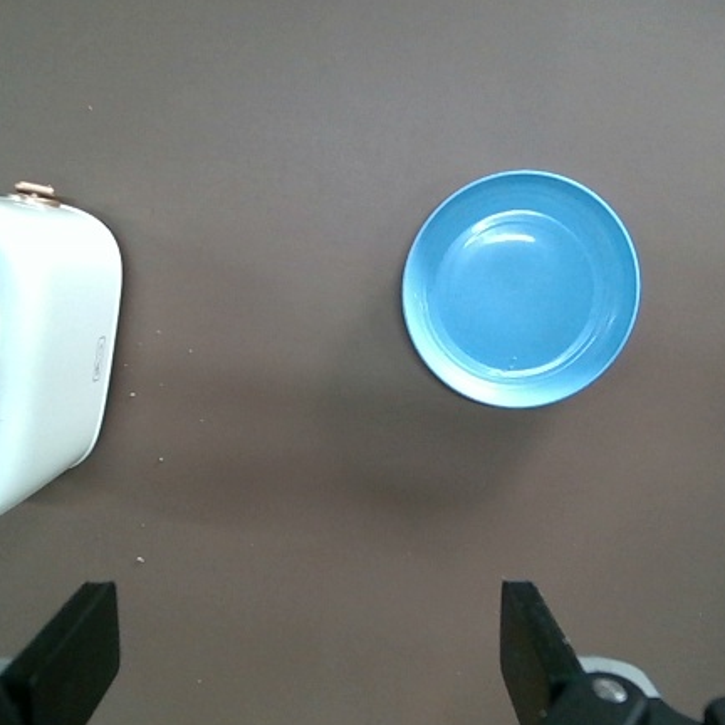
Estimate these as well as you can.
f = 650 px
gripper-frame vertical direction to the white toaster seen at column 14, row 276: Up
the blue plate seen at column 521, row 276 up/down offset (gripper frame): 9.0 cm up
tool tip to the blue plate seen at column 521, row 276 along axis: 40.2 cm
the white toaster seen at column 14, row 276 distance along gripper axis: 25.0 cm
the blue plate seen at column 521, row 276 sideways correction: 15.4 cm right
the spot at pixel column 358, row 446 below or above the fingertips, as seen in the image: Above
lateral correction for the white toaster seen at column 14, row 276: Left
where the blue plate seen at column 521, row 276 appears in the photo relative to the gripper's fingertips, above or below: Above
